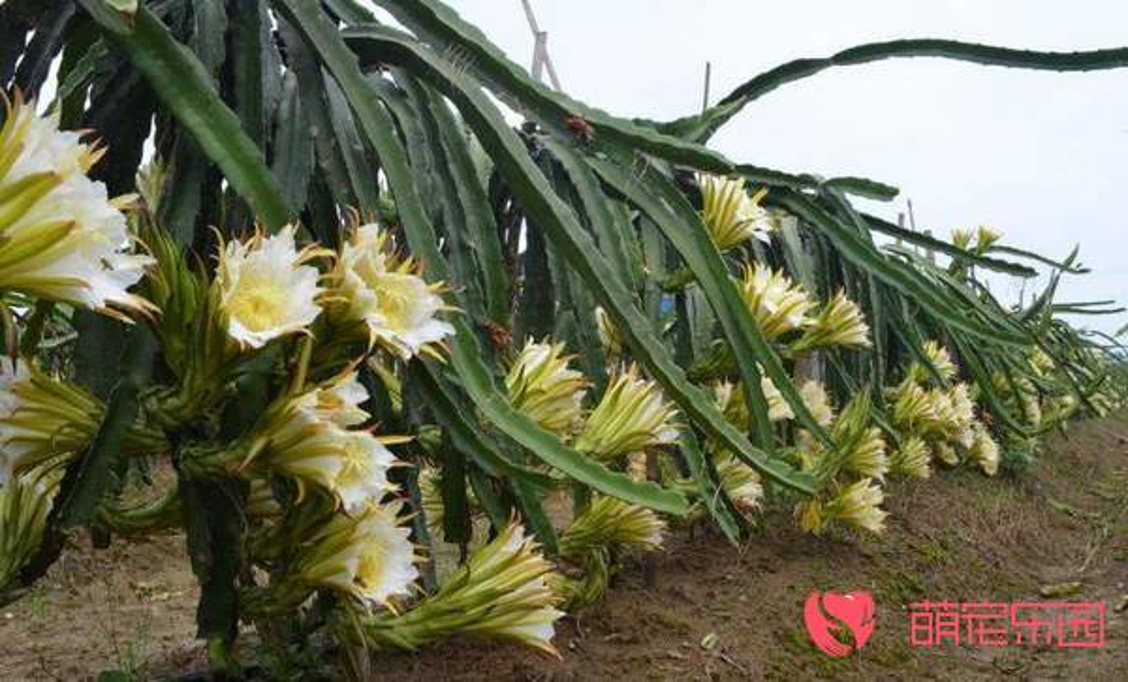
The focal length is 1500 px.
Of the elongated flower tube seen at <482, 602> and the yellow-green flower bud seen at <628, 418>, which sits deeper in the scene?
yellow-green flower bud

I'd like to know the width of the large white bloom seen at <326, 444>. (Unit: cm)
16

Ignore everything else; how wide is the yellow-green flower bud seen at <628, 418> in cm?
12

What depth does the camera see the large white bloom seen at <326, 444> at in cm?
168

